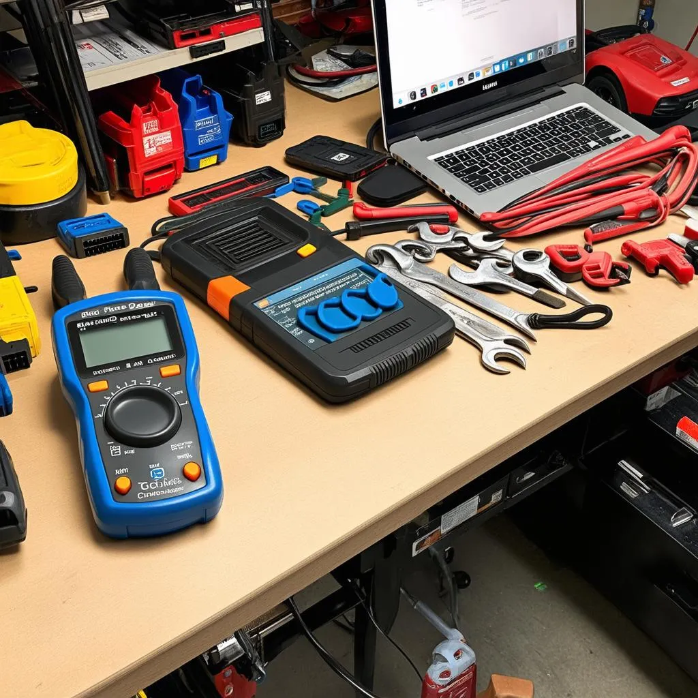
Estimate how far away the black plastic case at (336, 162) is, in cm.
112.1
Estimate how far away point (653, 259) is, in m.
0.93
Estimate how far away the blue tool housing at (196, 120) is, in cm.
110.3
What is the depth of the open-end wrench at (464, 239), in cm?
96.2
